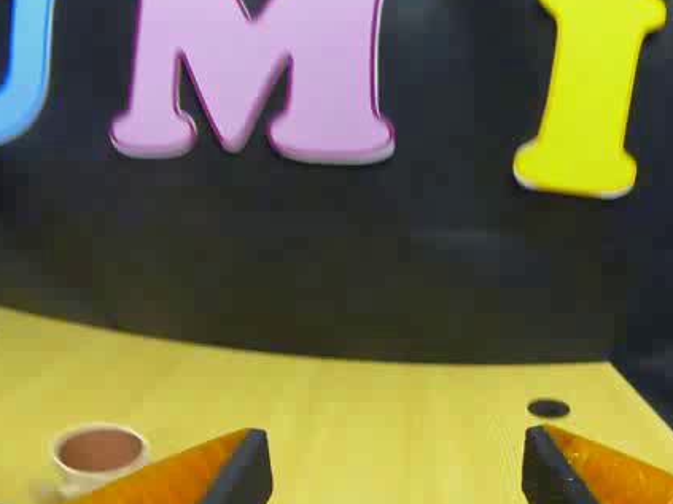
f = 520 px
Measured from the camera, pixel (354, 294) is 26.1 inches away.
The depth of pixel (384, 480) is 17.0 inches.
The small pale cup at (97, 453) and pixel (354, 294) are 15.4 inches apart.
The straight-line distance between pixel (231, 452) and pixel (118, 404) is 19.2 inches.
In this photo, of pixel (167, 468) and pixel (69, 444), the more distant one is pixel (69, 444).
